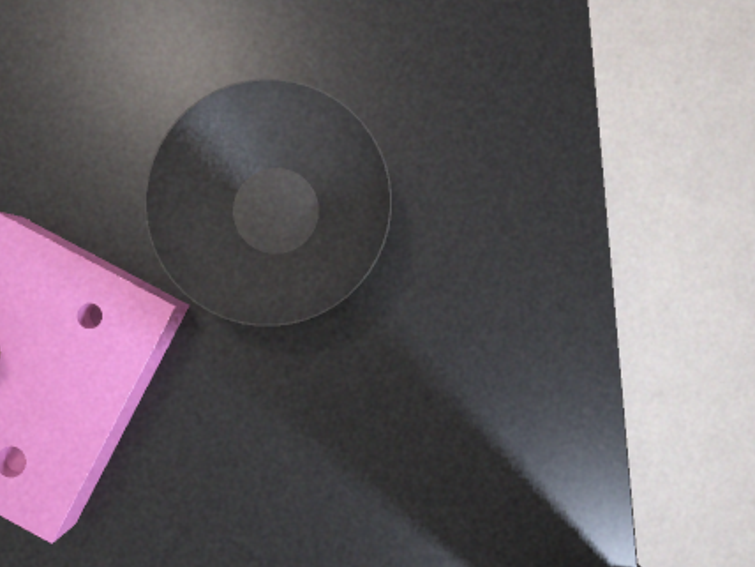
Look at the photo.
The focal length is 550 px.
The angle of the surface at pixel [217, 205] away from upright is 55 deg.
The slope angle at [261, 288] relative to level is 37 deg.
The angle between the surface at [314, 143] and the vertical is 53 deg.
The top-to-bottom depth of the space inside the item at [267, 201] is 3.9 centimeters.
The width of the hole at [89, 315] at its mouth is 1.7 centimeters.
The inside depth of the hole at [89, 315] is 1.8 centimeters.
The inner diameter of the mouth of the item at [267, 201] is 15.6 centimeters.
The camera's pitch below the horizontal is 87 deg.
